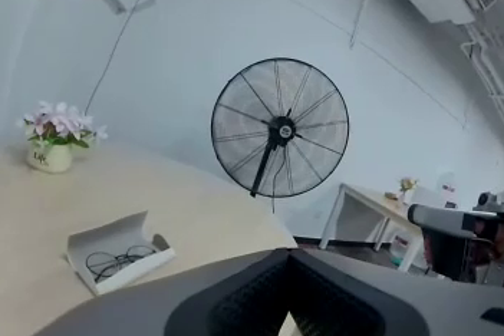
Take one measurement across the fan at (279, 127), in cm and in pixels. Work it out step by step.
Real size ≈ 77.4 cm
Edges: (231, 79), (328, 176)
Size in the image = √((328 − 231)² + (176 − 79)²) = 137 px
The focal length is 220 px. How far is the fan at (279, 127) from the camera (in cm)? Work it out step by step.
Depth = focal length × real size / size in the image = 220 × 77.4 / 137 = 124.3 cm
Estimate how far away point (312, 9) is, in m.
1.771
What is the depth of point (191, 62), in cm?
150.7
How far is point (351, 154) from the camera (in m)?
2.169
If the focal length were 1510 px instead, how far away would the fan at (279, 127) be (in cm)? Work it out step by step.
Depth = focal length × real size / size in the image = 1510 × 77.4 / 137 = 853.1 cm
